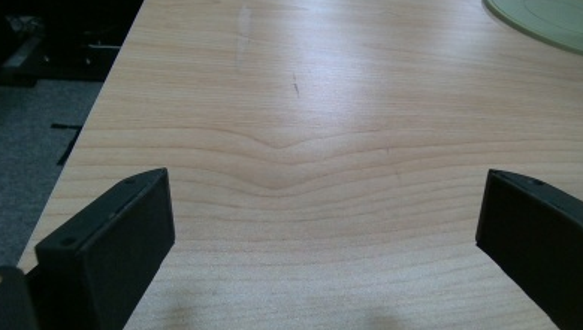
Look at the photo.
In the comparison between the spot at pixel (x=90, y=220) and the spot at pixel (x=399, y=160), the closer to the camera is the spot at pixel (x=90, y=220).
The actual distance between the spot at pixel (x=90, y=220) and the spot at pixel (x=224, y=284) is close to 6 centimetres.
distance from the spot at pixel (x=27, y=196) to the spot at pixel (x=111, y=293) is roughly 98 centimetres
The depth of the spot at pixel (x=224, y=284) is 11 centimetres.
Of the two, the spot at pixel (x=217, y=200) and the spot at pixel (x=27, y=196), the one nearest the camera is the spot at pixel (x=217, y=200).
The photo places the spot at pixel (x=111, y=293) at a depth of 6 centimetres.
